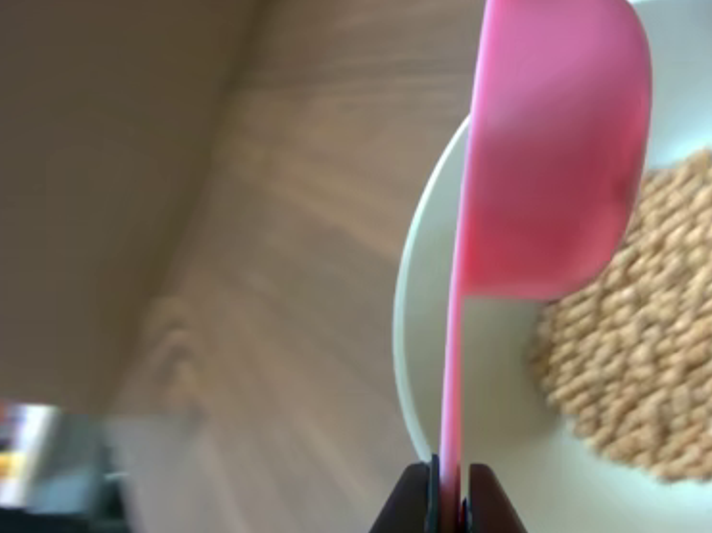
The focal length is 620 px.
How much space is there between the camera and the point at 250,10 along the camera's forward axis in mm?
881

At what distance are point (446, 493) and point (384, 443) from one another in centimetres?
32.2

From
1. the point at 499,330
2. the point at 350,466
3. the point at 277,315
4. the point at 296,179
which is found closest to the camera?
the point at 499,330

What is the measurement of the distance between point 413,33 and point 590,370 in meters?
0.362

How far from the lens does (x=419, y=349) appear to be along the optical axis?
0.768ft

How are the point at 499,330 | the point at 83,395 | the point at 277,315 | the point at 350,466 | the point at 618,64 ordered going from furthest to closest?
the point at 83,395, the point at 277,315, the point at 350,466, the point at 499,330, the point at 618,64

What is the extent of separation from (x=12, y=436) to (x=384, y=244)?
184.3 cm

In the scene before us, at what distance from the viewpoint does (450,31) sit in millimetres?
455

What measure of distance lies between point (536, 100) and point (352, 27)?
544 mm

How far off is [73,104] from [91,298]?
0.256 m

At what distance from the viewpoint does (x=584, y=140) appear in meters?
0.101

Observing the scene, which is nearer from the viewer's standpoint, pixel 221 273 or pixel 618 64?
pixel 618 64

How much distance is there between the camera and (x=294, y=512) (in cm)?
46.5

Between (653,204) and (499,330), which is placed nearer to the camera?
(653,204)

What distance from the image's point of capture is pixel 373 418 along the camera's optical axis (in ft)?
1.347

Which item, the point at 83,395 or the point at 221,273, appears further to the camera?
the point at 83,395

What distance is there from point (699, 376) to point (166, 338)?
2.412 feet

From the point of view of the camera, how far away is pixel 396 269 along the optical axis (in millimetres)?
434

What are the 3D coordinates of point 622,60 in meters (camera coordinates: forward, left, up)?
(0.103, -0.047, 0.036)

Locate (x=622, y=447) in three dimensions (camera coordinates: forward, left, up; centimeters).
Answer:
(20.2, -9.2, -6.3)

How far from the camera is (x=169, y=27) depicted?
848 mm

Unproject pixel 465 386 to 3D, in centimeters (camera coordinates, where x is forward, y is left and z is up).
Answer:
(23.9, -4.3, -4.7)

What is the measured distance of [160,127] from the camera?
0.878 meters
